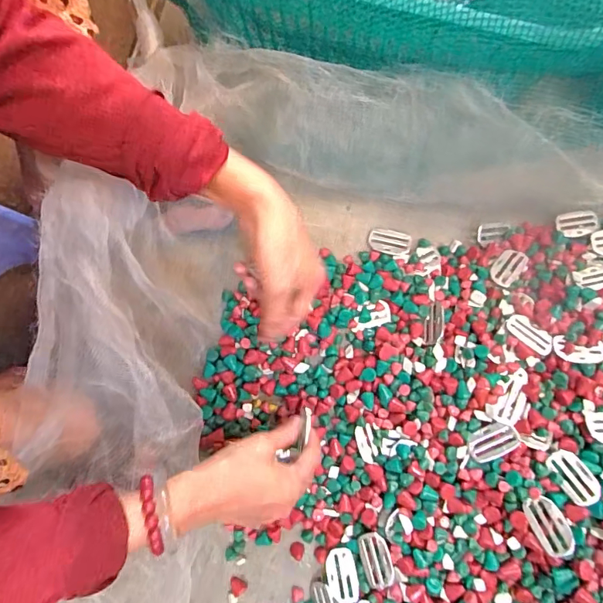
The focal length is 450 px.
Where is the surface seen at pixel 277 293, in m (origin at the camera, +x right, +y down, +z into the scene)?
(-0.020, -0.007, 0.366)

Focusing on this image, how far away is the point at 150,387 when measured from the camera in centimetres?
37.2

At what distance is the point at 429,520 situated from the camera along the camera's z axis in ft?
1.36

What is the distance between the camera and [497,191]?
1.463 feet

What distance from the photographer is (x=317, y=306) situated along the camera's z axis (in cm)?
47.5

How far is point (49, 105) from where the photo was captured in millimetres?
274

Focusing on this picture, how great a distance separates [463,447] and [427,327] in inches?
4.83

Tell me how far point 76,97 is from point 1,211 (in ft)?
0.86

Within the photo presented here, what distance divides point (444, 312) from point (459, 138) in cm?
16.9

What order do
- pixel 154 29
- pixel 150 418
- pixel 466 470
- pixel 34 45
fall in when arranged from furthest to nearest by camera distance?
pixel 154 29 > pixel 466 470 > pixel 150 418 > pixel 34 45

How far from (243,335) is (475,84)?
1.050 ft

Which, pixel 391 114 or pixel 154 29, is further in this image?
pixel 154 29

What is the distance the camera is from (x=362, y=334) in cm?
47.3

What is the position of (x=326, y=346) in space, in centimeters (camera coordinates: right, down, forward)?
(2.6, 4.7, 46.6)

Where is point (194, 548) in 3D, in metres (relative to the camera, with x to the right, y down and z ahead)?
(-0.100, 0.231, 0.417)

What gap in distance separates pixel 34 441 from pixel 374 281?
1.126ft

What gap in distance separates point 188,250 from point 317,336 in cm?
16.8

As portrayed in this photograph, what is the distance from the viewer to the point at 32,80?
0.26 metres

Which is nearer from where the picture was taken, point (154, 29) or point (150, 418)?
point (150, 418)

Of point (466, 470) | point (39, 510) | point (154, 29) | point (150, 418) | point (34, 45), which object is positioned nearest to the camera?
point (34, 45)

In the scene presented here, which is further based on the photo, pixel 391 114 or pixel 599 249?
pixel 599 249

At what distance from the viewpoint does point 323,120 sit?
0.40 metres

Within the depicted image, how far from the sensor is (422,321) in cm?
47.1
